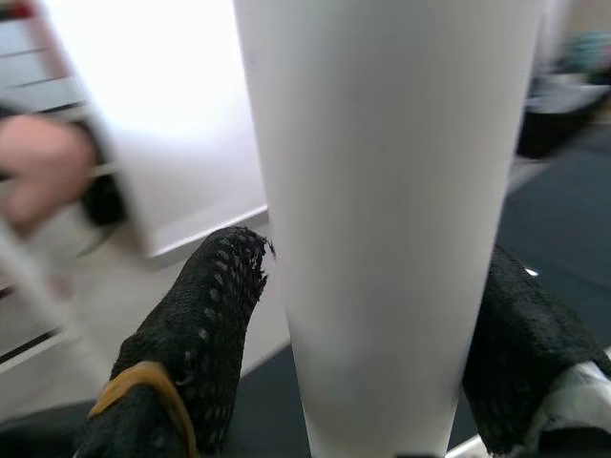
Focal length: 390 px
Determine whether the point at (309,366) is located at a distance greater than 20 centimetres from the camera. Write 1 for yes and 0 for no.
0
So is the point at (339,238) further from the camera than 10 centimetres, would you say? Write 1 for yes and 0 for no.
0
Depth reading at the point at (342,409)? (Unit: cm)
around 6.7 centimetres
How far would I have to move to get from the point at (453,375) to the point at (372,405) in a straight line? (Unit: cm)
around 1.7 centimetres
